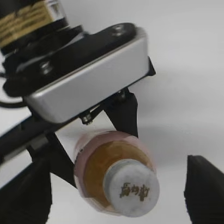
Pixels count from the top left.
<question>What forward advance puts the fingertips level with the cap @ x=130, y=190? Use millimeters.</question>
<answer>20mm.</answer>
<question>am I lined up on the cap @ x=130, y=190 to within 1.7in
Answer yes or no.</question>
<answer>Yes.</answer>
